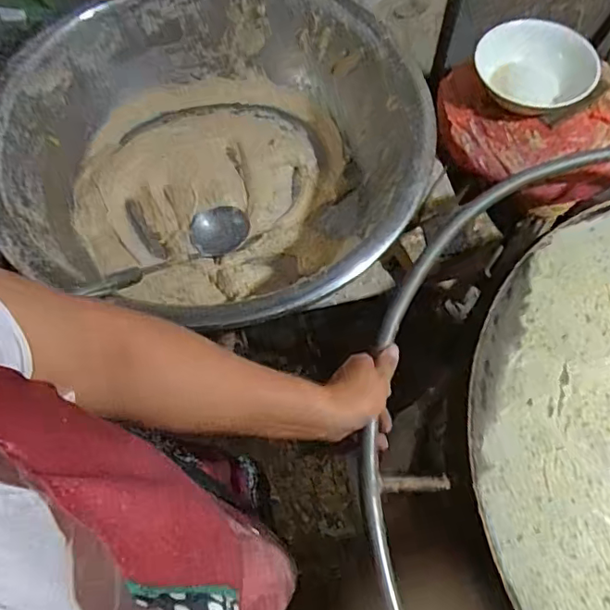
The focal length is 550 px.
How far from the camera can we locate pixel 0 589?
193 mm

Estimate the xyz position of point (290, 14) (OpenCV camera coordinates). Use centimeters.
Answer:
(-2.5, -48.6, 91.2)

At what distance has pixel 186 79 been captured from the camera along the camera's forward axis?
99.7cm

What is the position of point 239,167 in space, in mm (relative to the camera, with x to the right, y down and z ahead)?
(-110, -231, 918)

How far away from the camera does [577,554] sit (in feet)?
1.61

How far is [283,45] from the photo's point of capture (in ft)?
3.24

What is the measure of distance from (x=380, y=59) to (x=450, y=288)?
741 mm

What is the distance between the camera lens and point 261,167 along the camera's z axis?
36.32 inches

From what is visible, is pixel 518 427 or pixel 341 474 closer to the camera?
pixel 518 427

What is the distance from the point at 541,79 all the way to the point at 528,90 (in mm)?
26

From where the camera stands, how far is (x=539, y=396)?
1.799 feet

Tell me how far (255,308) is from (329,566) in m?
0.89

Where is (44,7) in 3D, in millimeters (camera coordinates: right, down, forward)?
(-417, -476, 870)

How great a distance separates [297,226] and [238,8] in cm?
38.6

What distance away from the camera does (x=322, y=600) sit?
1254mm

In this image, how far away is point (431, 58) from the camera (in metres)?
1.19

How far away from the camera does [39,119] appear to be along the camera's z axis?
81.5cm

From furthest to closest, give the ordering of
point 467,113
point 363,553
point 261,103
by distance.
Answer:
1. point 363,553
2. point 261,103
3. point 467,113

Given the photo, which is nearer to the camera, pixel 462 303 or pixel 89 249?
pixel 89 249

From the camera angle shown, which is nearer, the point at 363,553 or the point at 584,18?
the point at 584,18

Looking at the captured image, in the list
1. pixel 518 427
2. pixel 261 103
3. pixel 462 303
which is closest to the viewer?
pixel 518 427

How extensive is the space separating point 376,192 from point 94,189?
45.2cm

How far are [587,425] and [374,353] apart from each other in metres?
0.21
